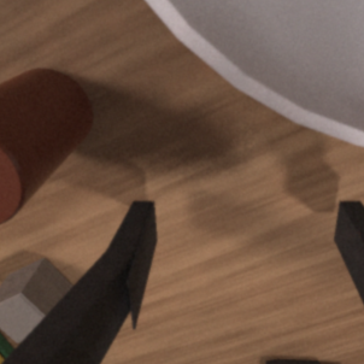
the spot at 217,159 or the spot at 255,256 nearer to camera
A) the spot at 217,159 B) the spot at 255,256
A
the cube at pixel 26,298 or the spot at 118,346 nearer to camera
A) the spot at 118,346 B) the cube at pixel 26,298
B
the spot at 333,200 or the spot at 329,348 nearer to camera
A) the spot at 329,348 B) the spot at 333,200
B
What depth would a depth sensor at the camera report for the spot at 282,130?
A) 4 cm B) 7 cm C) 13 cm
C
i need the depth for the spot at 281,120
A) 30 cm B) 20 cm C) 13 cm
C
